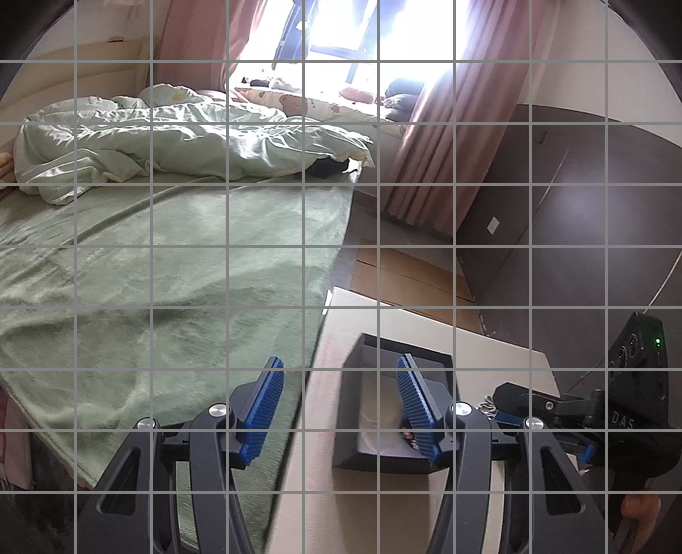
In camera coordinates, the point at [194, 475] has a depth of 4 cm.
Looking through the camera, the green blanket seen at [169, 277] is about 28 cm away.
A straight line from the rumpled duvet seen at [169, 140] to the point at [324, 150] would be 43 cm long.
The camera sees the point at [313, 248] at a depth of 43 cm.
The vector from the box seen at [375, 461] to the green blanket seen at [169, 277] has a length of 31 cm.
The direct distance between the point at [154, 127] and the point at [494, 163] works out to 178 cm.
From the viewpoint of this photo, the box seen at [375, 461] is 17 cm away.
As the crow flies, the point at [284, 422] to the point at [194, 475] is 19 cm.
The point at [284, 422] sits 21 cm from the camera.
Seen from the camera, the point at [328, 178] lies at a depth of 72 cm.
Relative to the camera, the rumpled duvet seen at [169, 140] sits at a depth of 47 cm.
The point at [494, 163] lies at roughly 134 cm from the camera.
